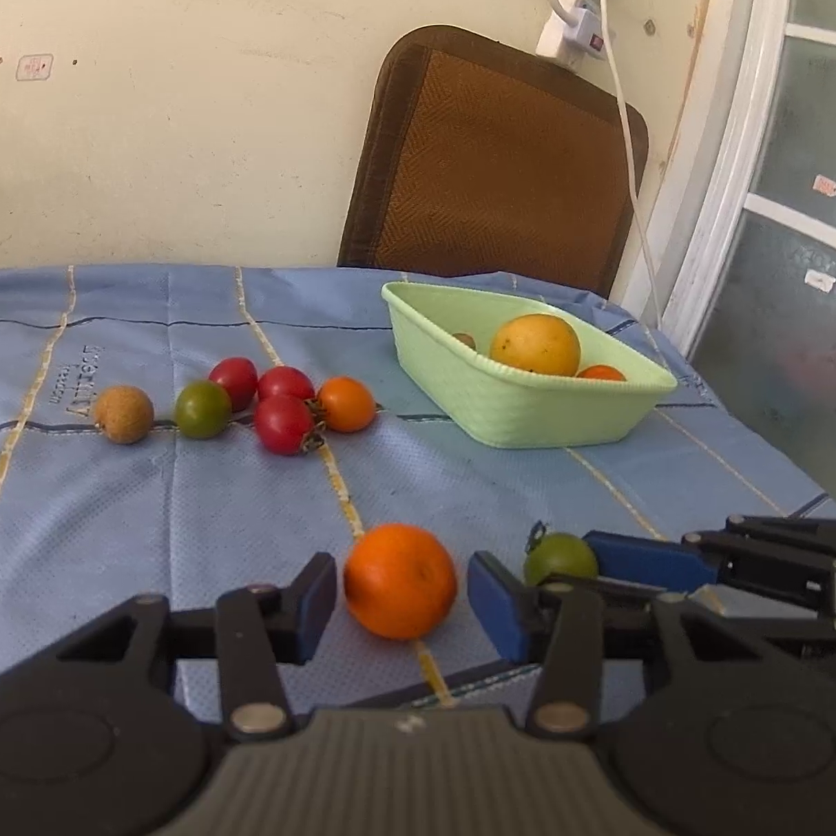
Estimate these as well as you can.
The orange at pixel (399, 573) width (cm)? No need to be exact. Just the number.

4

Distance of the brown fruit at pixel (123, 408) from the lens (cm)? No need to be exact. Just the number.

20

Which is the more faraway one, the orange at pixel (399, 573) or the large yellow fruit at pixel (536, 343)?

large yellow fruit

